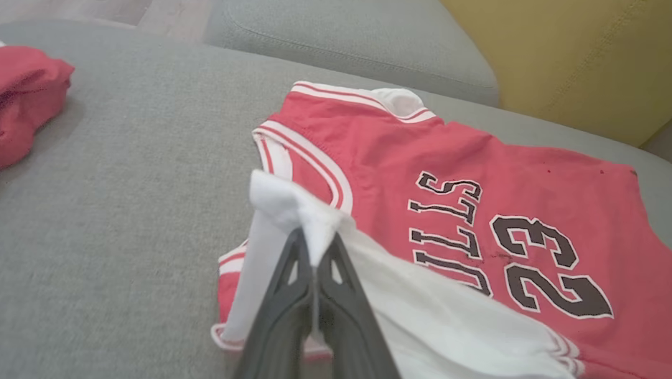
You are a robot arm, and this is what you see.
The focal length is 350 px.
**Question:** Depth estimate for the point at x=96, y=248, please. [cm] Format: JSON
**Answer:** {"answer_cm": 20}

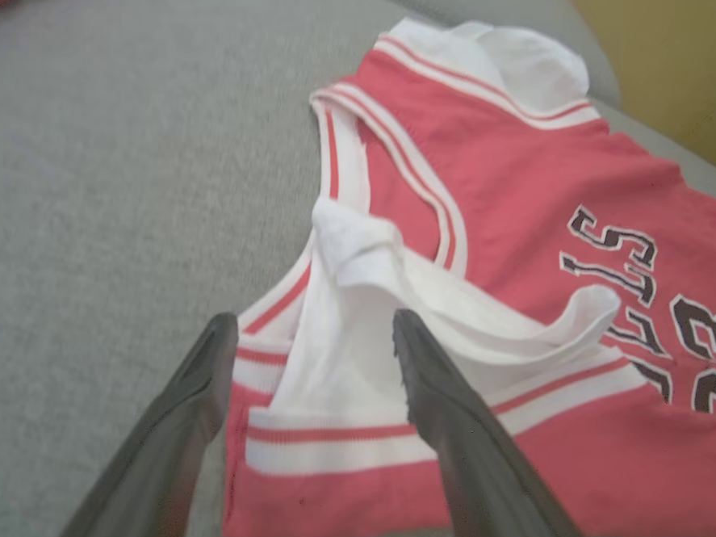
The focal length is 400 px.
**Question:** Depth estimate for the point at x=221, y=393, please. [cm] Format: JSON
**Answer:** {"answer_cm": 8}

